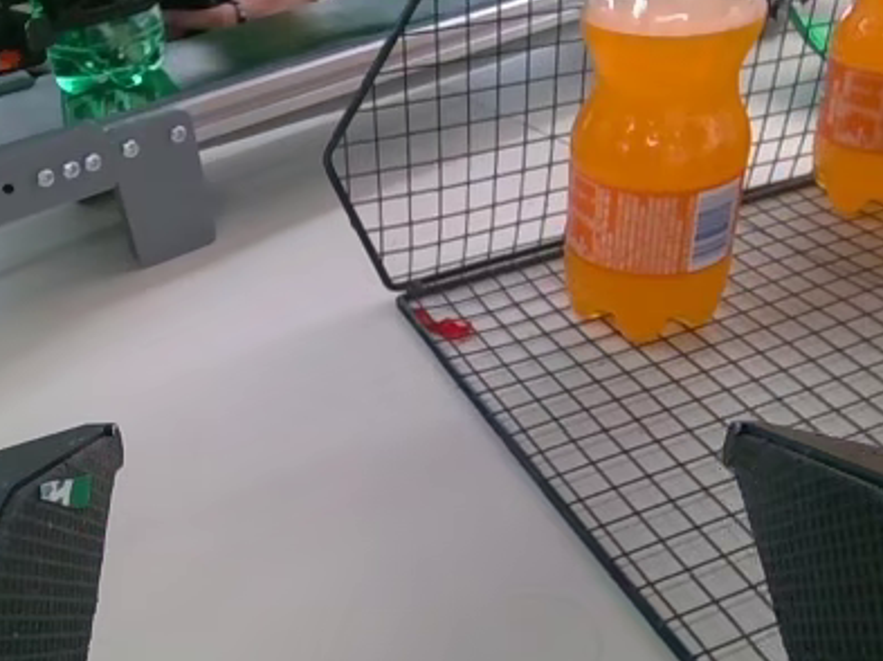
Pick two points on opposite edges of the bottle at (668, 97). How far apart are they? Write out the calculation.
Physical size: about 5.0 cm
Edge pixels: (595, 89), (744, 106)
Size in the image = sqrt((744 - 595)^2 + (106 - 89)^2) = 150 px
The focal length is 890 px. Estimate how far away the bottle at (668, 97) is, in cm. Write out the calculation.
Distance = focal length * physical size / size in the image = 890 * 5.0 / 150 = 29.7 cm
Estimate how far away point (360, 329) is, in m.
0.369
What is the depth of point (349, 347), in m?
0.359
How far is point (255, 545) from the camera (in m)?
0.279
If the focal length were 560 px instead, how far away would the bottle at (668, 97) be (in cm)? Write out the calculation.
Distance = focal length * physical size / size in the image = 560 * 5.0 / 150 = 18.7 cm
